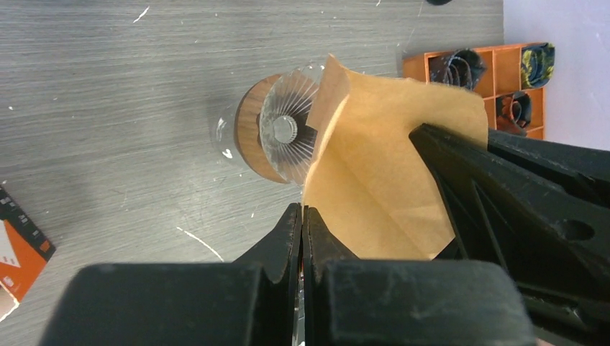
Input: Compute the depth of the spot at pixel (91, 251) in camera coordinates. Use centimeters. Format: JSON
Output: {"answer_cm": 34.4}
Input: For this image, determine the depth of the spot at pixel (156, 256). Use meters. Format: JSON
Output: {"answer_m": 0.376}
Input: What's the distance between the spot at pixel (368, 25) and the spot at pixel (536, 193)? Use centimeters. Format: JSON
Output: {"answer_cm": 44.0}
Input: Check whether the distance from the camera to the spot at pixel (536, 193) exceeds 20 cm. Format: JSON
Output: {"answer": false}
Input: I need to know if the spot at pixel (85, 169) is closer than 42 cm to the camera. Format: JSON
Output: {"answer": true}
